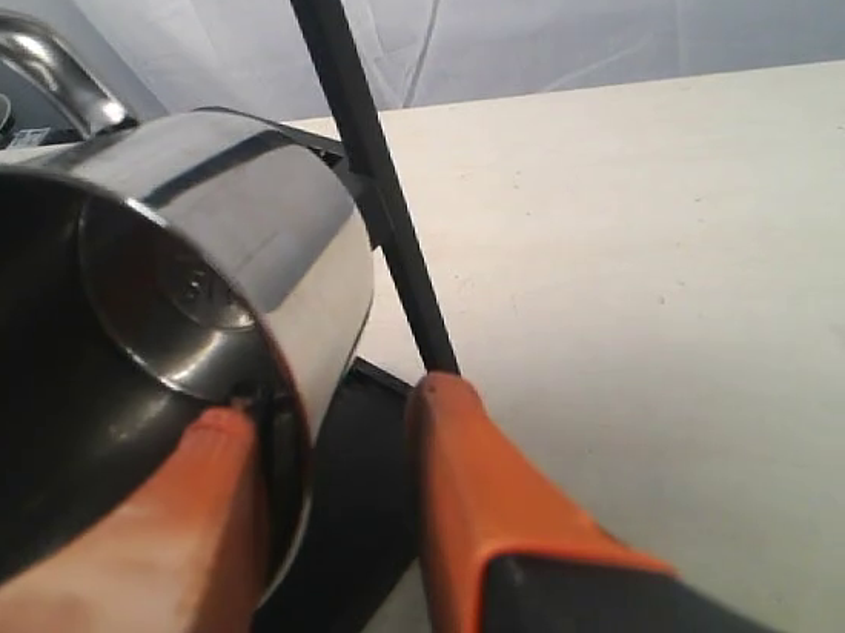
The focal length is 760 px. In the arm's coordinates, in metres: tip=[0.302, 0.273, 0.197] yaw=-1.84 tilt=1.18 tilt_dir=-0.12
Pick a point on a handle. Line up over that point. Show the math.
Handle: pixel (0, 43)
Where the gripper would land: below the image
Offset right in the image ≈ -0.053 m
Offset up in the image ≈ 0.063 m
Image right, in the arm's axes = (cos(yaw), sin(yaw)) = (cos(-1.84), sin(-1.84)) = (-0.266, -0.964)
Image up, in the arm's axes = (-sin(yaw), cos(yaw)) = (0.964, -0.266)
Move = offset right × image right + offset up × image up = -0.053 × (-0.266, -0.964) + 0.063 × (0.964, -0.266) = (0.075, 0.034) m
Target = tip + move = (0.302, 0.273) + (0.075, 0.034) = (0.377, 0.307) m
Distance to move = √(0.075² + 0.034²) = 0.082 m
Lined up already (within 0.02 m)? 0.082 ≥ 0.02, so no
